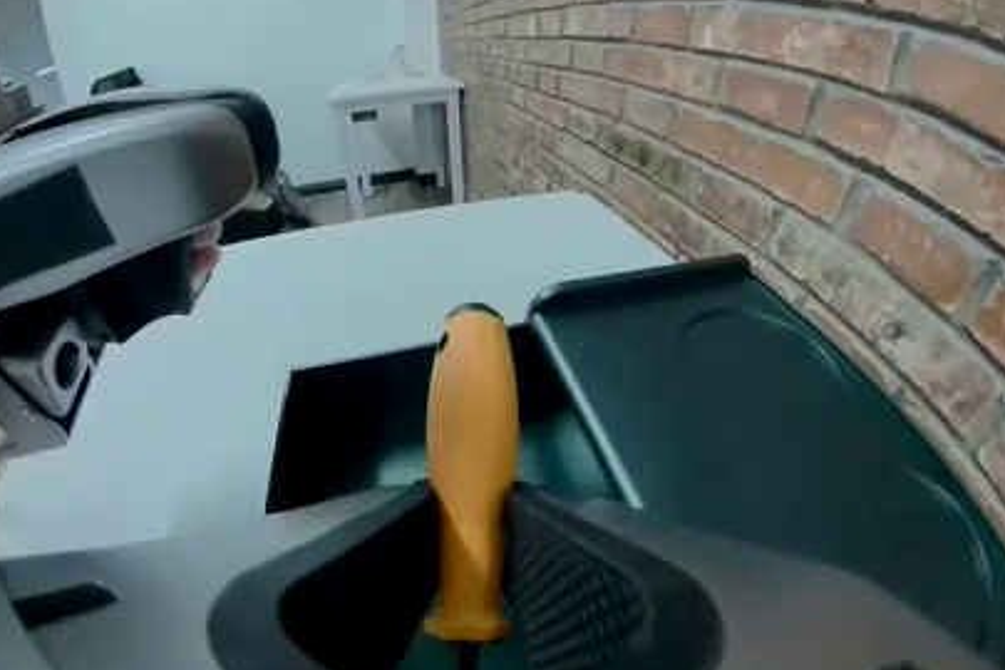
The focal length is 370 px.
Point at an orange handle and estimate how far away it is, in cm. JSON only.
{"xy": [472, 415], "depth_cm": 10.7}
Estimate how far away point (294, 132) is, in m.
2.228
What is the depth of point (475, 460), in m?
0.102
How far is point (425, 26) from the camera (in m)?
1.960
